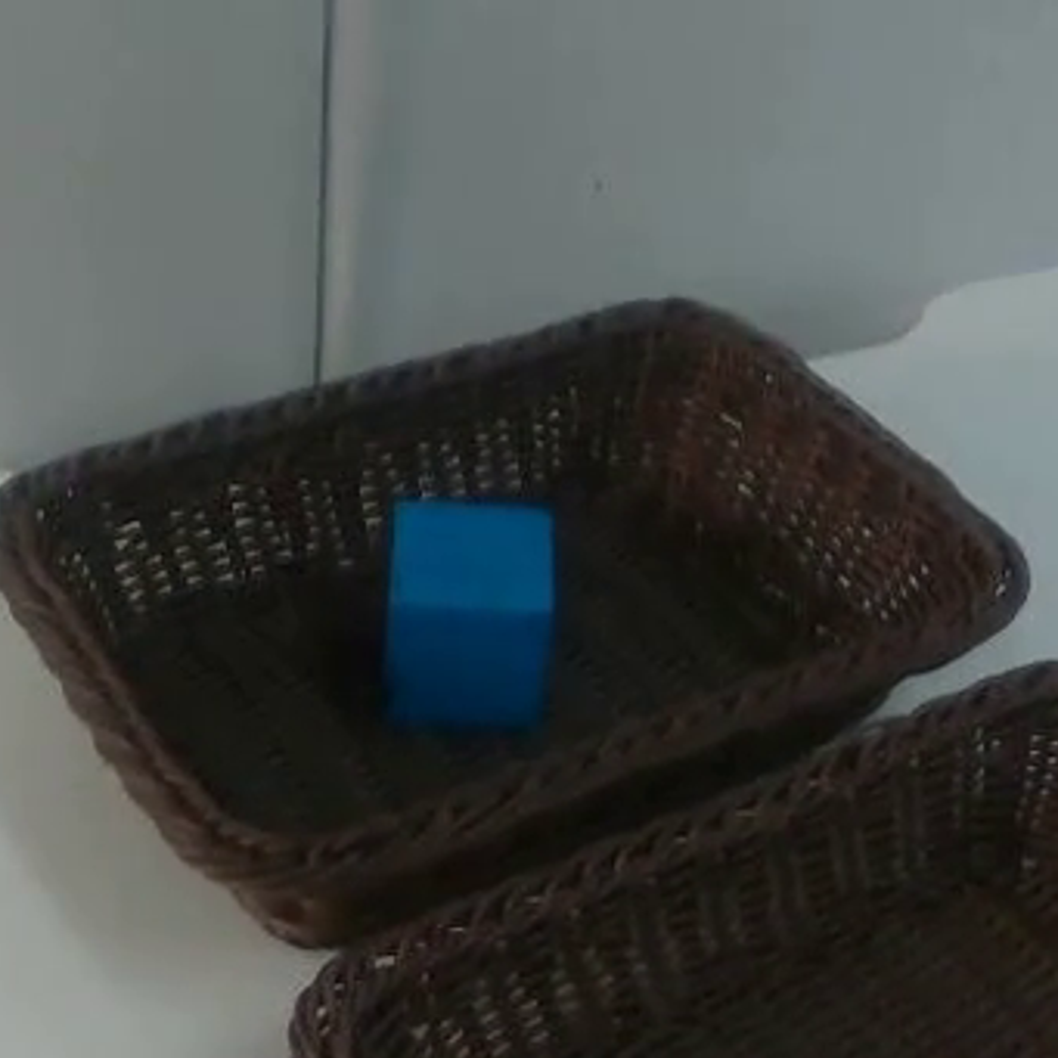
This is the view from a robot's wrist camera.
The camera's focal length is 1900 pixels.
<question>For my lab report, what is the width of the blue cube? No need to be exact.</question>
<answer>approximately 48 mm</answer>
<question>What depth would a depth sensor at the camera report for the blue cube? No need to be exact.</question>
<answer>approximately 563 mm</answer>
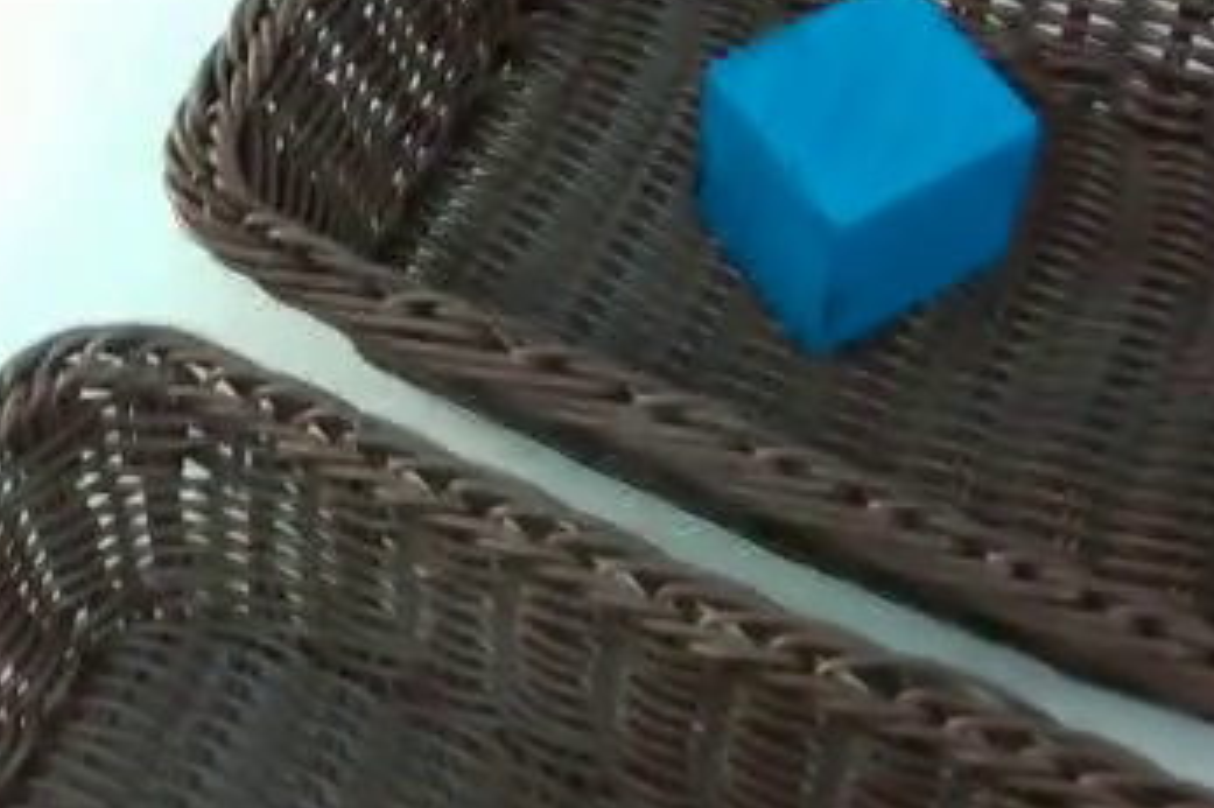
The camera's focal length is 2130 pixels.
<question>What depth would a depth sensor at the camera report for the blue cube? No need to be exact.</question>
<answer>approximately 431 mm</answer>
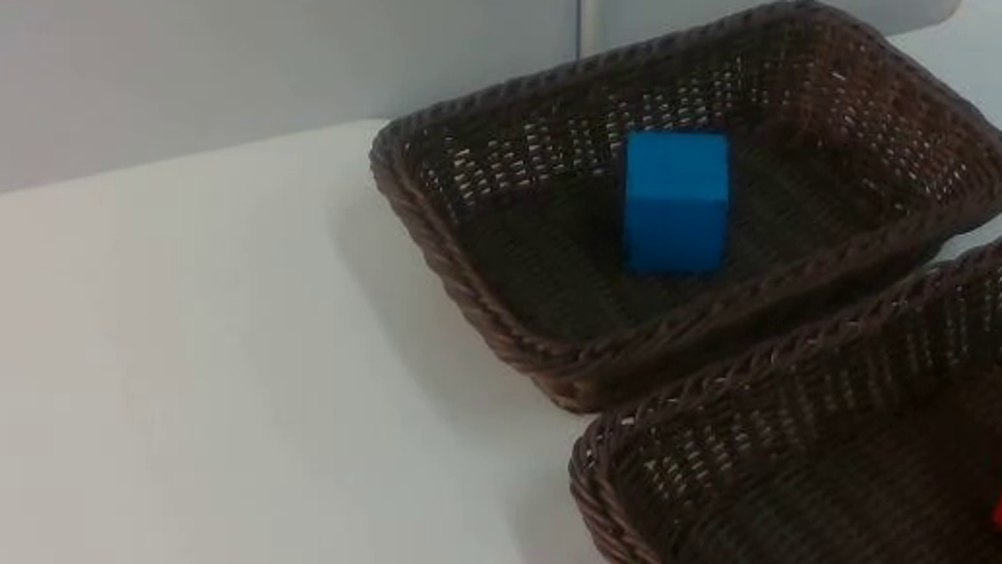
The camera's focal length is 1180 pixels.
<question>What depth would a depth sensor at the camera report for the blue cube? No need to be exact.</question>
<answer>approximately 570 mm</answer>
